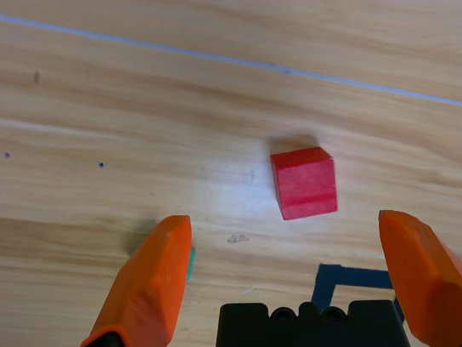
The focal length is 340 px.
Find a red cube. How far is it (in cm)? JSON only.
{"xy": [304, 183], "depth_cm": 23.3}
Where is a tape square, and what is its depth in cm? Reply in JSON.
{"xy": [335, 276], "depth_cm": 30.9}
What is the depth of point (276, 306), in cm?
31.5
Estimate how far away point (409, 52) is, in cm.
24.2
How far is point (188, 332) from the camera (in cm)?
31.8
